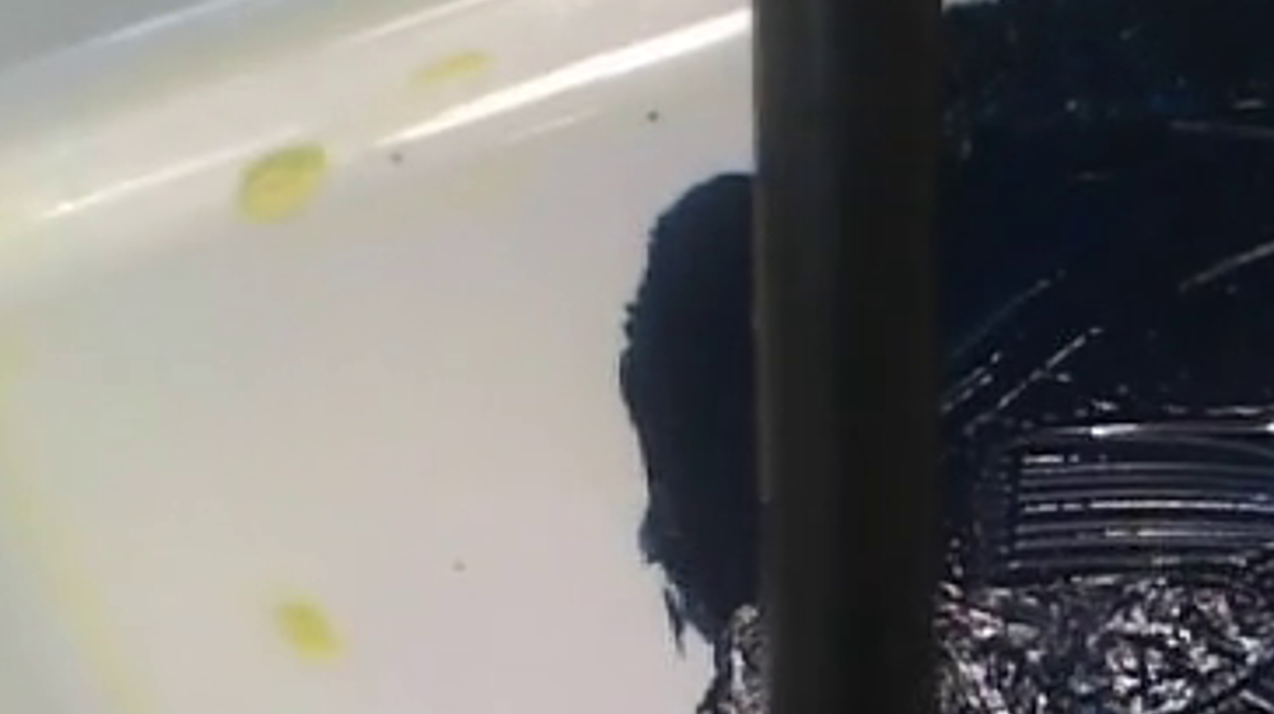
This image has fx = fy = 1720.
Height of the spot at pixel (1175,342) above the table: 0.000 metres
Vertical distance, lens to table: 0.159 metres
